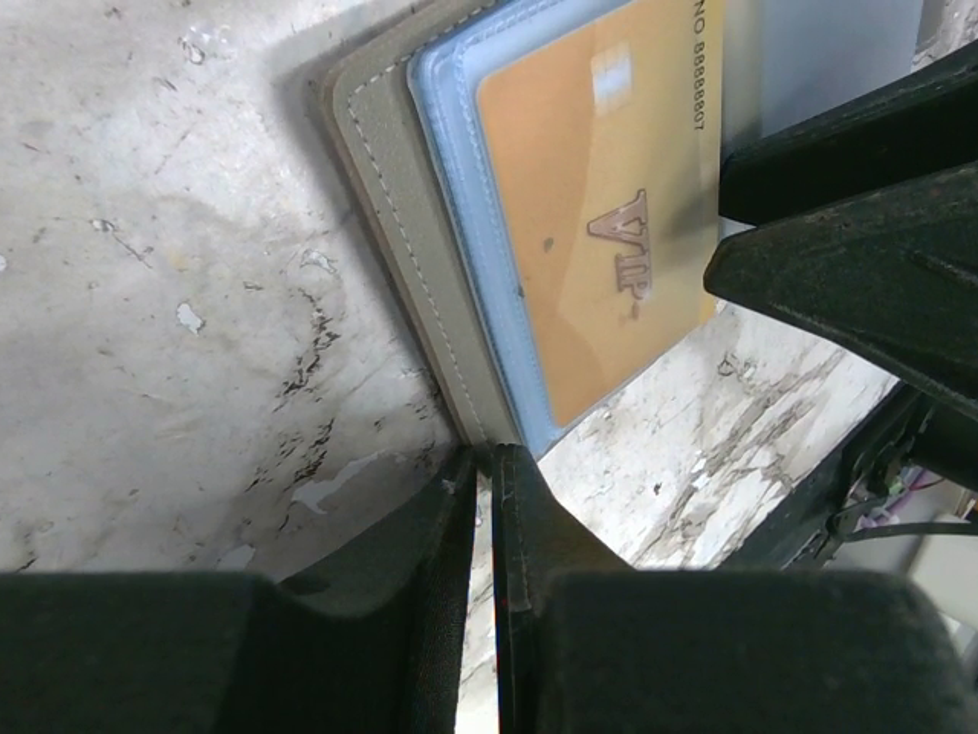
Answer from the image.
The left/right gap between the gripper fingers and the gold VIP card at (599, 110) measures 2.1 cm to the right.
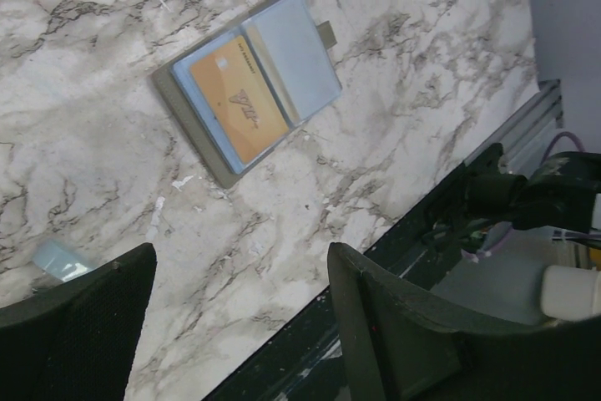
The left/right gap between the gripper fingers and the card at (227, 74) measures 1.5 cm to the left.
